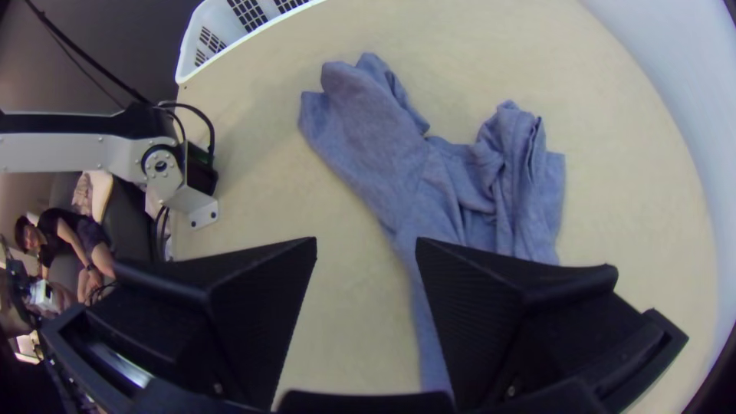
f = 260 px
Q: Which is closer: the point at 577,186, the point at 520,11?
A: The point at 577,186.
Q: What's the straight distance from the point at 421,59 over to the point at 399,17?
A: Approximately 9.7 centimeters.
Q: Would the point at 198,225 be more than 10 centimeters from the camera in this shot? Yes or no?
A: Yes.
Q: Depth to the point at 477,240, please.
A: Approximately 20.2 centimeters.
Q: At what distance from the camera does the point at 399,17 appear?
A: Approximately 32.6 centimeters.
Q: checking depth order, the point at 421,59 or the point at 595,163 nearer the camera?
A: The point at 595,163.
